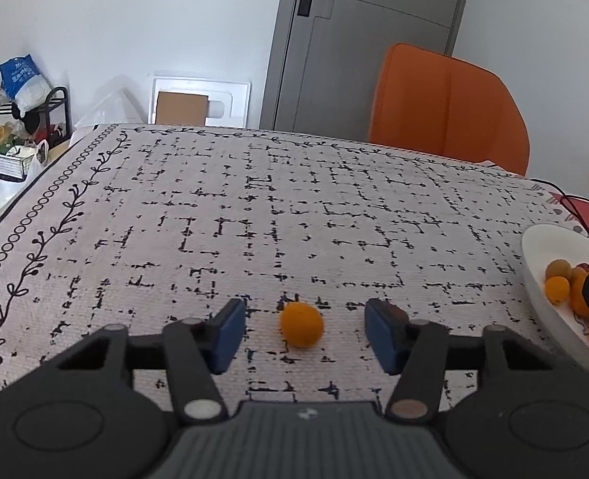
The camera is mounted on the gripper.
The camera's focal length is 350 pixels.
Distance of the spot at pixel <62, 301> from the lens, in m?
0.178 m

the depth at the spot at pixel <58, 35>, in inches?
48.1 in

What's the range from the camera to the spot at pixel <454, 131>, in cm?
76.6 cm

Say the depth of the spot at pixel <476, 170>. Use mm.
488 mm

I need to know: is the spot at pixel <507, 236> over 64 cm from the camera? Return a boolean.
False

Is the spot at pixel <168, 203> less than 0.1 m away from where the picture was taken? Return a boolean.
False

